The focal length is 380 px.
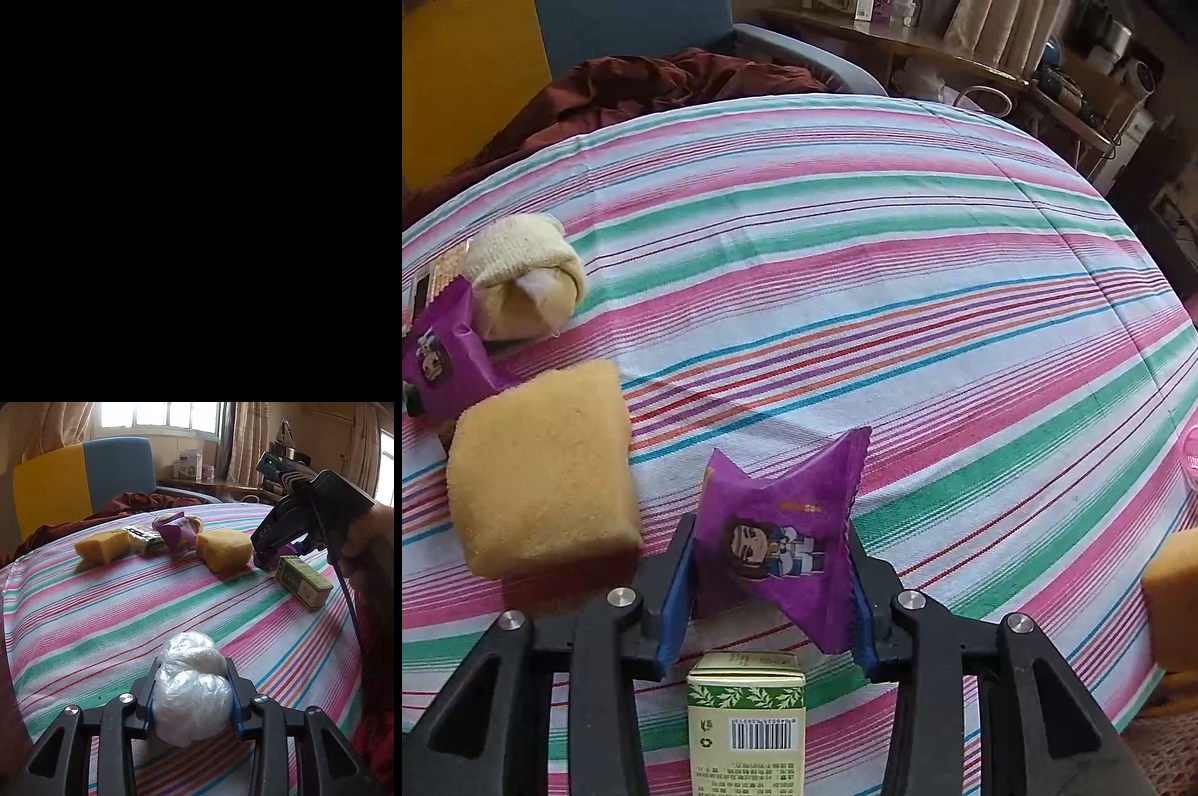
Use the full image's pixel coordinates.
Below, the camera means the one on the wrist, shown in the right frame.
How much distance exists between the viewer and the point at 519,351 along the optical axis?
140mm

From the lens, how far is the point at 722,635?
10.5 centimetres

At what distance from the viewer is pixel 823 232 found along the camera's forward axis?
0.189 metres

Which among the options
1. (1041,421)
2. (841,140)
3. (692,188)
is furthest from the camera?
(841,140)

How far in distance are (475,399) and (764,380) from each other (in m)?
0.119

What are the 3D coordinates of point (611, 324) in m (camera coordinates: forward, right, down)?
(0.150, -0.082, -0.034)

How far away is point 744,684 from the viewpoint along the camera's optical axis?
0.244ft

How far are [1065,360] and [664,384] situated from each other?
21.2 centimetres

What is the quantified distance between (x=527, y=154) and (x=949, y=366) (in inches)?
15.02

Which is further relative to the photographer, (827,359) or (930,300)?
(930,300)

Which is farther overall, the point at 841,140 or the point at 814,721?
the point at 841,140

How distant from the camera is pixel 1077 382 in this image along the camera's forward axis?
0.172 meters

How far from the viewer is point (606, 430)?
0.099 meters

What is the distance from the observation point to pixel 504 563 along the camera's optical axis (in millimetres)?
82

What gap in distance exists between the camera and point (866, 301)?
171 millimetres

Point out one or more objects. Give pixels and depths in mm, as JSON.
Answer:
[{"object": "purple packet", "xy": [780, 540], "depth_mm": 90}, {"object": "sponge", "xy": [541, 464], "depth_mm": 89}]

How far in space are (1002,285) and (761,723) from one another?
234 millimetres

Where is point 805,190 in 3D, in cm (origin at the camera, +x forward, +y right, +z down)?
(20.5, 0.6, -12.7)
